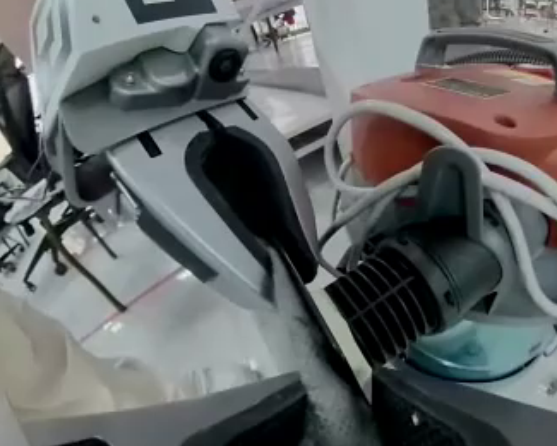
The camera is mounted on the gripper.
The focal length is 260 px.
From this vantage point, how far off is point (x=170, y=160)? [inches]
approx. 4.5 in

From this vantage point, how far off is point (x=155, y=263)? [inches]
approx. 38.6 in

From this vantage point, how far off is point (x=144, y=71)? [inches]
approx. 4.4 in

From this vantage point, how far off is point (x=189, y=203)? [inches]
approx. 4.4 in

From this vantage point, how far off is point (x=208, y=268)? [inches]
approx. 4.4 in

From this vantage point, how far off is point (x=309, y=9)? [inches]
approx. 23.6 in

